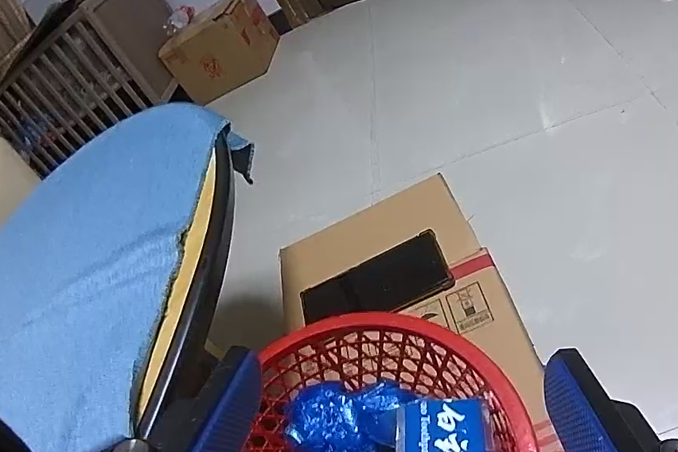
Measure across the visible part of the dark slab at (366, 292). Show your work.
Real span ≈ 17.1 cm
Endpoints: (304, 321), (444, 257)
Span in pixels = √((444 − 304)² + (321 − 257)²) = 154 px
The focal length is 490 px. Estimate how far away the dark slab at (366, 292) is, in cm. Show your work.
Distance from the camera = focal length × real span / span in pixels = 490 × 17.1 / 154 = 54.4 cm
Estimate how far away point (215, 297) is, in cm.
37.9
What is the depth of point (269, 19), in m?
2.50
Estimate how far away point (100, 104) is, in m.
2.04
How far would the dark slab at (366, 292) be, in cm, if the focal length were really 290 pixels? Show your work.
Distance from the camera = focal length × real span / span in pixels = 290 × 17.1 / 154 = 32.2 cm
